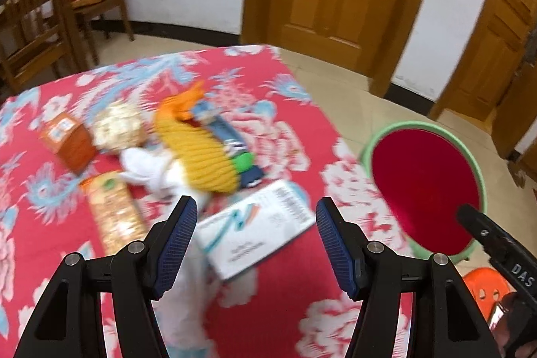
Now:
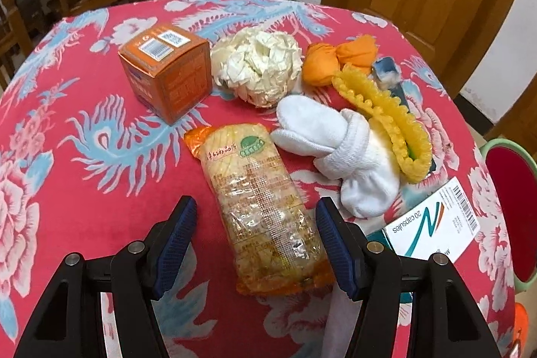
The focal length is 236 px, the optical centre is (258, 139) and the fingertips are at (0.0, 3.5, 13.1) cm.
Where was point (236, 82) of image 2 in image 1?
[100, 146]
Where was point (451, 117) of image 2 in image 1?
[309, 122]
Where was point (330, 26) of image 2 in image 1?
[198, 70]
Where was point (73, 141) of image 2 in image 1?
[27, 196]
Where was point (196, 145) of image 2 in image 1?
[88, 188]
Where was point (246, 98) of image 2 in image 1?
[114, 153]
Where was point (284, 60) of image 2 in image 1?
[126, 125]
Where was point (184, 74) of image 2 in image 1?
[76, 145]
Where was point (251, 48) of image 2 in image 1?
[110, 119]
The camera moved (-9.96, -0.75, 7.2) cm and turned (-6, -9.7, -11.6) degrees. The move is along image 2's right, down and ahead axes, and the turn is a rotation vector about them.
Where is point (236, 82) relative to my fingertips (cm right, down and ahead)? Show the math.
Match in image 1: (100, 146)
Lens distortion: too large to triangulate
Depth by eye ≈ 13.6 cm
Right of the camera = (x − centre x) × depth / focal length = (236 − 258) × 13.6 / 236 = -1.3 cm
Down from the camera = (y − centre y) × depth / focal length = (82 − 139) × 13.6 / 236 = -3.3 cm
From the fingertips = (right, down, depth) − fingertips = (-1.3, -3.3, 13.6) − (0.0, 3.5, 13.1) = (-1.3, -6.8, 0.5) cm
Between the fingers? no
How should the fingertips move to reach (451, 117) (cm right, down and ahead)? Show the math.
Match in image 1: (309, 122)
Lens distortion: too large to triangulate
Depth by eye ≈ 19.7 cm
Right of the camera ≈ 21.6 cm
Down from the camera ≈ -2.5 cm
From the fingertips = (right, down, depth) − fingertips = (21.6, -2.5, 19.7) − (0.0, 3.5, 13.1) = (21.6, -6.0, 6.6) cm
Between the fingers? no
